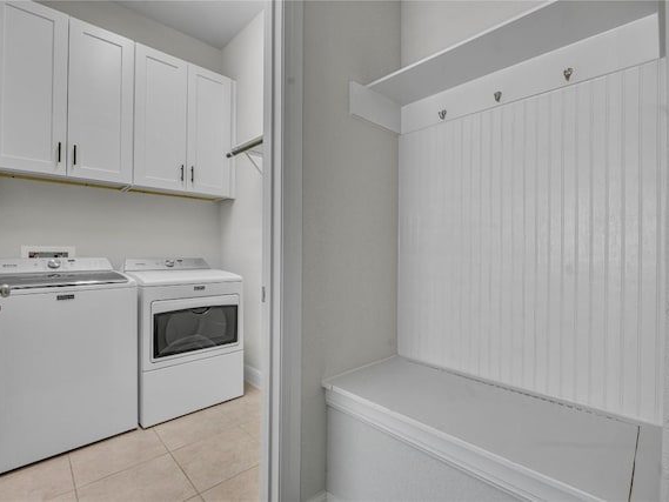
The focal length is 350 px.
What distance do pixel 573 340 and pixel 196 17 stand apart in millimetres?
3338

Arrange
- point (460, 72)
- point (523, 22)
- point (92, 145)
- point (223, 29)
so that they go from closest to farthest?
point (523, 22), point (460, 72), point (92, 145), point (223, 29)

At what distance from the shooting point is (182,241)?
307cm

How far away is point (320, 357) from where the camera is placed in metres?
1.40

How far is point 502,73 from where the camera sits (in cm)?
140

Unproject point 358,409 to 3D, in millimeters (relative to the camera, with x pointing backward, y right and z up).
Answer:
(-1302, 87, -586)

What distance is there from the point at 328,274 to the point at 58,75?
2.15 m

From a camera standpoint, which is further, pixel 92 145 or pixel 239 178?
pixel 239 178

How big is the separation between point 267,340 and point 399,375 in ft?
1.97

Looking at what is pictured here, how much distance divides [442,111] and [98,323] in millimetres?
2160

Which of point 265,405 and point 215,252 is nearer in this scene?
point 265,405

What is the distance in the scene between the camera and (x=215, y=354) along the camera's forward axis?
98.3 inches

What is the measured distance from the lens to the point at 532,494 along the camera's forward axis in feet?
2.97

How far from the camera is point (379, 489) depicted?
125 cm

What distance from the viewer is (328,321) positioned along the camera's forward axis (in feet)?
4.67

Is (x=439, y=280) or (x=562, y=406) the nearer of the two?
(x=562, y=406)

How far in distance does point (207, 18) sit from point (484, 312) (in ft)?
9.95

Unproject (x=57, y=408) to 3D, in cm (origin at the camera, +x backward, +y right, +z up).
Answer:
(-188, -148, -84)

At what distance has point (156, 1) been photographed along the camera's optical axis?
2.65 meters

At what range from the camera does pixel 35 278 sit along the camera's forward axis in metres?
2.03

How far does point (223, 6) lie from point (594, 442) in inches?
133

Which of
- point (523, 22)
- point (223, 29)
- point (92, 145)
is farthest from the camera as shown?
point (223, 29)

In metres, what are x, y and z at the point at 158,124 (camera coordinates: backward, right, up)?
(-2.59, -1.30, 0.93)
